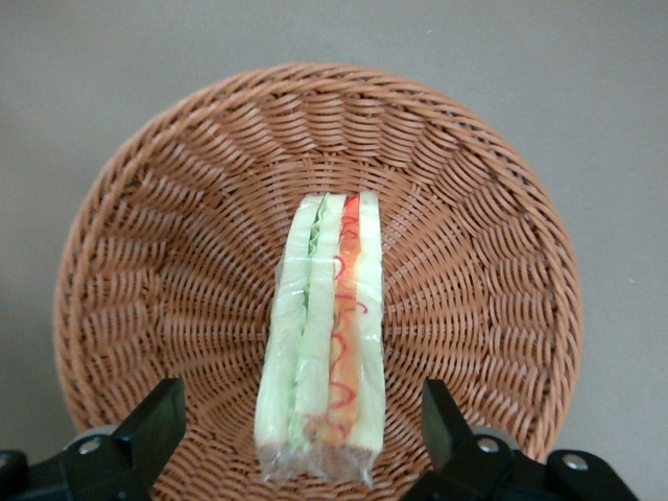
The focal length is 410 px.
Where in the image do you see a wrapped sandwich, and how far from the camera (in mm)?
[326,334], 171 mm

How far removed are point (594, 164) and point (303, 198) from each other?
0.19 metres

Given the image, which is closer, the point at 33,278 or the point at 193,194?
the point at 193,194

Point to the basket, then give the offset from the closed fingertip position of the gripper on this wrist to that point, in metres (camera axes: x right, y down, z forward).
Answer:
[136,261], offset (-0.112, -0.049, 0.086)

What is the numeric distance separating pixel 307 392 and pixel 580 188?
22.8 cm

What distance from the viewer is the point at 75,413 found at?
0.739ft

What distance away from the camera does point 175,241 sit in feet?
0.86

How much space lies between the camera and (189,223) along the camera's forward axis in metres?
0.26

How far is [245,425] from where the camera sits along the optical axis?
0.901ft

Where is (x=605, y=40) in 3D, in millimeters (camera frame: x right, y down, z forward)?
(171, -137, 257)

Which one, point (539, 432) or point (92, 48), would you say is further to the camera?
point (92, 48)

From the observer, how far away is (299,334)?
6.79 inches

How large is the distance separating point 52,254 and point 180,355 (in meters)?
0.11

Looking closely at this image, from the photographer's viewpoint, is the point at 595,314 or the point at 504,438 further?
the point at 595,314

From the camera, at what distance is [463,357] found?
26.8cm

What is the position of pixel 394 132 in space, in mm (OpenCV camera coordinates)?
(33, -71, 231)

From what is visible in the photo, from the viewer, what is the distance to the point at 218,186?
0.847 ft

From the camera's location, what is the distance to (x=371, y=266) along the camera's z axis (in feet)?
0.66

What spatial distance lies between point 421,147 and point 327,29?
10.1 cm
